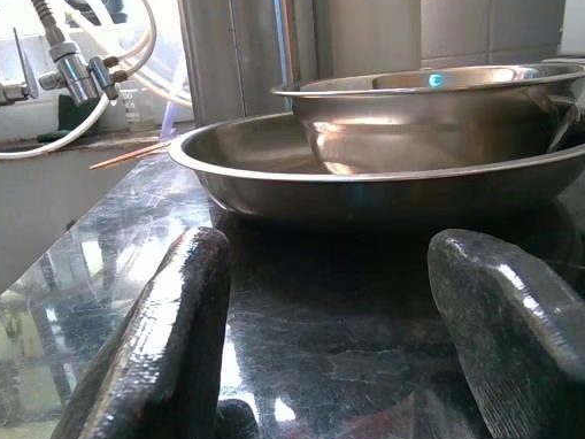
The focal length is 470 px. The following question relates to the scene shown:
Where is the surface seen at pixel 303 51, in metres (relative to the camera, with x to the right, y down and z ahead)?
(0.008, -0.125, 0.336)

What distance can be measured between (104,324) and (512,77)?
0.22 metres

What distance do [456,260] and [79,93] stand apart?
39.5 centimetres

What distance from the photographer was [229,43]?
33.5 cm

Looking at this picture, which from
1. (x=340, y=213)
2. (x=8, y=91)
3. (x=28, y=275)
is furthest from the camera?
(x=8, y=91)

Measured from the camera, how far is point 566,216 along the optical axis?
0.18 metres

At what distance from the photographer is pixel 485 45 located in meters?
0.60

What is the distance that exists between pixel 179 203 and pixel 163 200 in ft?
0.05

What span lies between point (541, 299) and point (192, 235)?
63mm

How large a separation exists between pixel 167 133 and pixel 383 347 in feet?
1.53

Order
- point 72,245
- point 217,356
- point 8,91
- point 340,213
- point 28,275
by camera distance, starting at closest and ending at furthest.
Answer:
point 217,356 → point 340,213 → point 28,275 → point 72,245 → point 8,91

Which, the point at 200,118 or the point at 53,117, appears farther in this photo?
the point at 53,117

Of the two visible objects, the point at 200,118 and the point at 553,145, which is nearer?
the point at 553,145

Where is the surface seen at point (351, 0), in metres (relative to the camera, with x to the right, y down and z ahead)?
(0.054, -0.205, 0.422)

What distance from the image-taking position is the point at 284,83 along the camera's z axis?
1.111 feet

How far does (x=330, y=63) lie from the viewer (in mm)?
412

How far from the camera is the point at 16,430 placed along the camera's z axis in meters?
0.09

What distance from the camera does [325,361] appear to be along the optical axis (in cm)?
10.8

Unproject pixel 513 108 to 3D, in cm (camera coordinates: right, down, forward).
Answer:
(8.0, -4.0, 16.5)

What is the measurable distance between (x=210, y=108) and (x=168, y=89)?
17.1 cm

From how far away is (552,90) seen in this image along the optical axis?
16.9cm

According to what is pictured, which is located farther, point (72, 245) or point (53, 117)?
point (53, 117)

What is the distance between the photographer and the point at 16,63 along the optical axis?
530 mm
